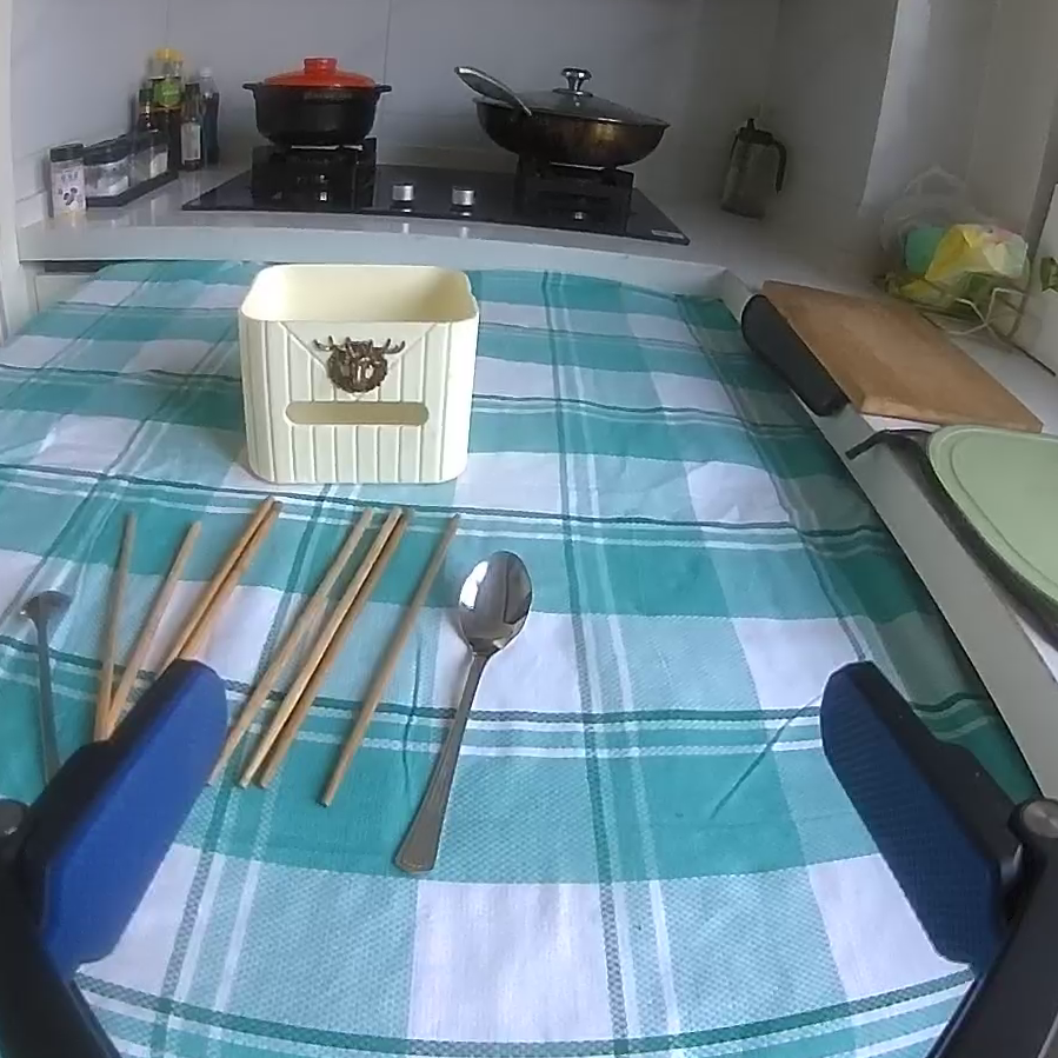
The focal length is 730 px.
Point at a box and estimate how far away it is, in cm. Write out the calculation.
Location: (358, 360)
Endpoints: (243, 374), (473, 374)
Size in pixels = 473 - 243 = 230 px
True size ≈ 15.5 cm
Depth = focal length · true size / size in pixels = 730 · 15.5 / 230 = 49.2 cm
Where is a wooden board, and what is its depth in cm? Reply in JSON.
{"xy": [895, 365], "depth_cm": 62.2}
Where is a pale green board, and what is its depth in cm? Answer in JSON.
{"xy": [1025, 492], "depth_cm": 44.8}
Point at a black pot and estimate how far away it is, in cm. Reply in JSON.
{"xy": [319, 105], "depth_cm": 100.6}
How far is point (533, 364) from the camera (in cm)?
71.0
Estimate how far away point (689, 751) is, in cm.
33.4
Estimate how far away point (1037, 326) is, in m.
0.79
